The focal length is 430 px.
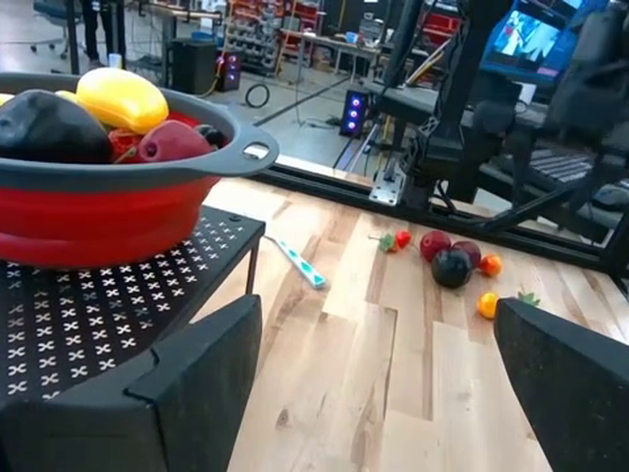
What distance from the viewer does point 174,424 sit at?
6.5 cm

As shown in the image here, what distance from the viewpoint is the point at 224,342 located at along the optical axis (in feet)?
0.269

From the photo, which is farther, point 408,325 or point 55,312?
point 408,325

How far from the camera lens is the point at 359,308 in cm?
41.9

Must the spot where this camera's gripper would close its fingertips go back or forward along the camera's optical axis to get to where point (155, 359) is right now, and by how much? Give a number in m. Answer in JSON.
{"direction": "back", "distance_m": 0.037}

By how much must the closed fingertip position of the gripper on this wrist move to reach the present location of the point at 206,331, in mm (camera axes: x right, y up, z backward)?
(-38, 1, 24)

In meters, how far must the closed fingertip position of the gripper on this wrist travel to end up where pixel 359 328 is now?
0.295

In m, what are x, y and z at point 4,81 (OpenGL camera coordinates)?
(-0.210, 0.104, -0.300)

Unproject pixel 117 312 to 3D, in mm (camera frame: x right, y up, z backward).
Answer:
(-102, -40, -226)

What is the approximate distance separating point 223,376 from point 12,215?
0.174m

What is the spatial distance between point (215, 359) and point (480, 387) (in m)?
0.348

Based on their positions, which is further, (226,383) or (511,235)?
(511,235)

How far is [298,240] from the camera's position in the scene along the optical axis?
50.8 centimetres

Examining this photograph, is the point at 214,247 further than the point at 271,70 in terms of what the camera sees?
No

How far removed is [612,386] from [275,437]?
0.274 meters

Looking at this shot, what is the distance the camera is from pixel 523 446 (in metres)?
0.323

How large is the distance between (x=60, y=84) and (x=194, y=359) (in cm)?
31.5

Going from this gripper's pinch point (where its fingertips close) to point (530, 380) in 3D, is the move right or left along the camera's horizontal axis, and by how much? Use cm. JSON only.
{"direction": "right", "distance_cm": 2.9}

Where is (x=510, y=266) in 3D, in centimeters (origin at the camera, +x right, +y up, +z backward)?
(27.7, -4.3, -58.0)

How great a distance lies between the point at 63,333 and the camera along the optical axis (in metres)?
0.208

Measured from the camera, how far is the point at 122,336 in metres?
0.214

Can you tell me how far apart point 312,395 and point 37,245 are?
21.4 centimetres

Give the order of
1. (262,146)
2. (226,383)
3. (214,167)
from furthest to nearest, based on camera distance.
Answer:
(262,146), (214,167), (226,383)

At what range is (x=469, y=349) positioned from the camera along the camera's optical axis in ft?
1.297

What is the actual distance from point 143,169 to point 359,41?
11.906ft

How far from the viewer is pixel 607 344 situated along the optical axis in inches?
2.89

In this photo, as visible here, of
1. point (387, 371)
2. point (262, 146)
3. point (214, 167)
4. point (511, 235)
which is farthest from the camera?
point (511, 235)
